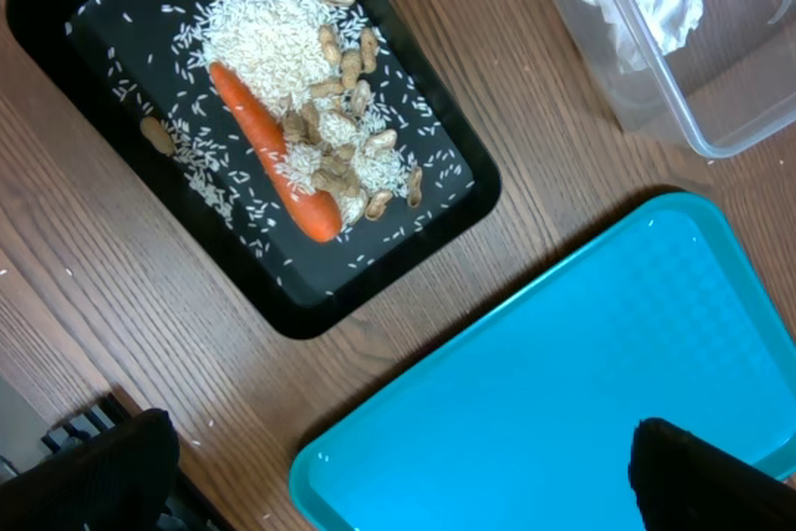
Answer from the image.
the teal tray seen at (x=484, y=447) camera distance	42 cm.
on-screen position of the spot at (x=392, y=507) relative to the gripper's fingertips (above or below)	Below.
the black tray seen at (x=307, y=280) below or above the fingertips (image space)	Above.
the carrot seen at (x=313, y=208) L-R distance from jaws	Left by 6 cm.
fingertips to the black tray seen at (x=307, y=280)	28 cm.
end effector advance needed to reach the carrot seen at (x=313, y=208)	24 cm.
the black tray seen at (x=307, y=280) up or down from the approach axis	Down.
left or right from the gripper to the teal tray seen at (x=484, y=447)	Right.
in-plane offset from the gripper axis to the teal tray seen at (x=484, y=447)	Right by 7 cm and down by 25 cm.
